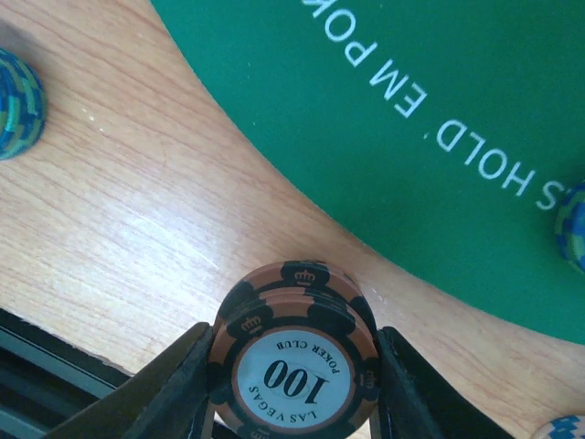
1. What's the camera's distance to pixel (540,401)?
~14.2cm
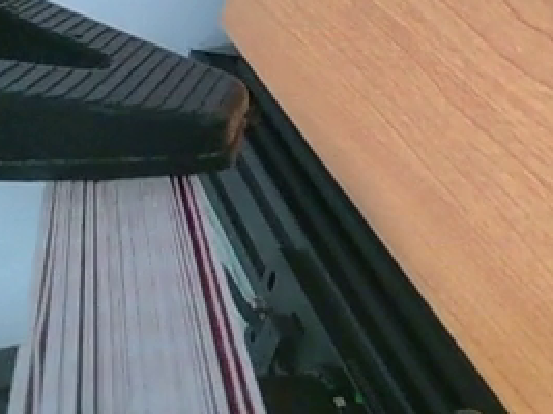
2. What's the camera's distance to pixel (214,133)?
~8.1cm
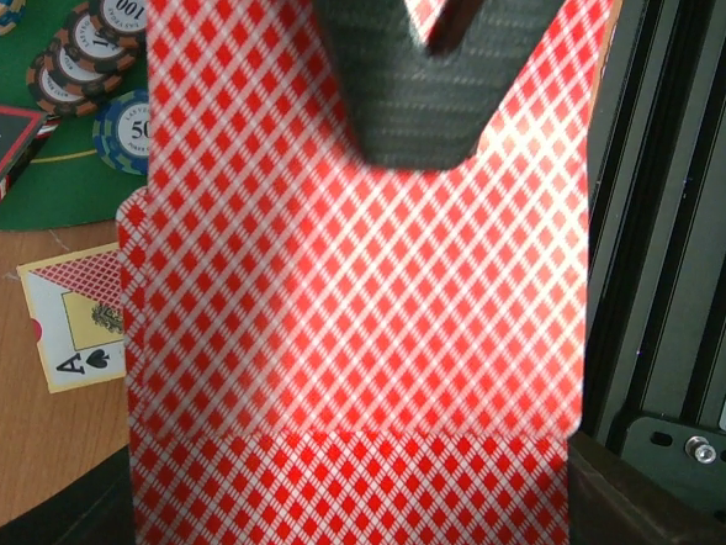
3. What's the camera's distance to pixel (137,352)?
~6.8cm
